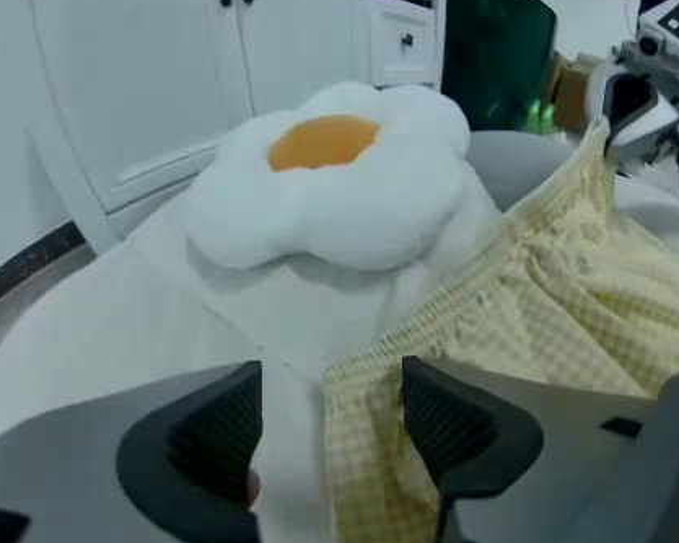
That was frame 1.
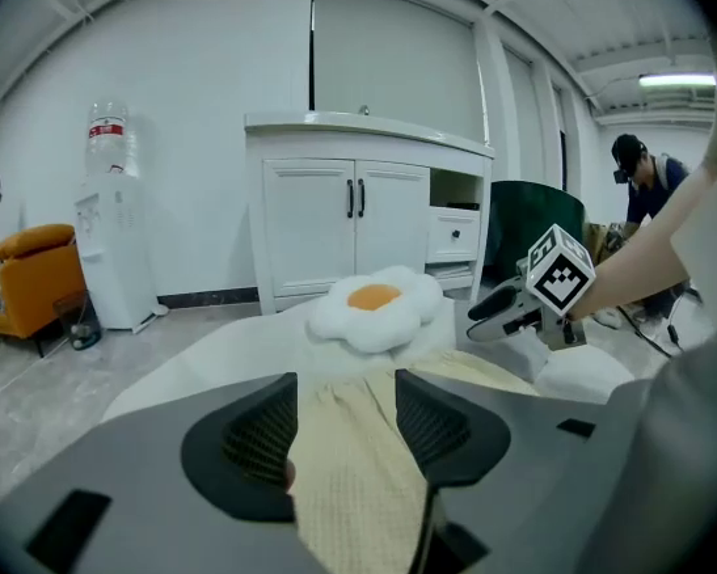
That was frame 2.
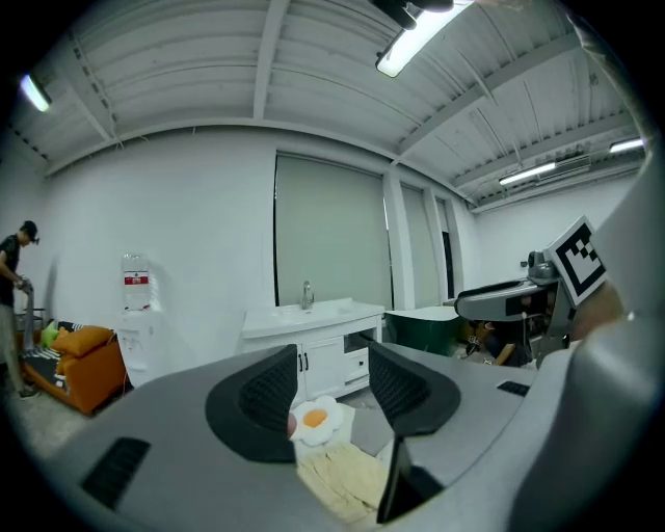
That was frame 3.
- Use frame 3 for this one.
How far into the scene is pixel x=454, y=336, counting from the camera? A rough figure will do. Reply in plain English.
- That's 1384 millimeters.
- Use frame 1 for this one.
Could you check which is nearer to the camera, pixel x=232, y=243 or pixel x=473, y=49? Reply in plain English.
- Closer: pixel x=232, y=243
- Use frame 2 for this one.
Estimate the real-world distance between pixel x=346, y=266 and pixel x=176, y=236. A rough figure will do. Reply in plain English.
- Best guess: 996 millimeters.
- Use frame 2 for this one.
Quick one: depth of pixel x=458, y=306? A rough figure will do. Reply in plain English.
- The camera is 540 millimeters from pixel x=458, y=306.
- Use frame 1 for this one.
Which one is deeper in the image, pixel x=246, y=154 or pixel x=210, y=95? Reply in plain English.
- Looks like pixel x=210, y=95.
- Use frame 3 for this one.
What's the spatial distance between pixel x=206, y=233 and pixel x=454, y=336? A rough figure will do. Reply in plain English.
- My estimate is 2633 millimeters.
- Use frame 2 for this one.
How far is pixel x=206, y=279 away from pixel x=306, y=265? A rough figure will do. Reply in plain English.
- Just about 762 millimeters.
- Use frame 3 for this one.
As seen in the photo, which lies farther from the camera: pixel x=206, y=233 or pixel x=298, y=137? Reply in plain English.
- Pixel x=298, y=137.
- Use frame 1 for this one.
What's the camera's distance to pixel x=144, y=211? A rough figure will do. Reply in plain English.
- It's 323 millimeters away.
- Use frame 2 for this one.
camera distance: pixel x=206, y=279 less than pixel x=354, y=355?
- no
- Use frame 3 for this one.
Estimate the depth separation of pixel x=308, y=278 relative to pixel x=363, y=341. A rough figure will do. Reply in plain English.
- The gap is 315 millimeters.
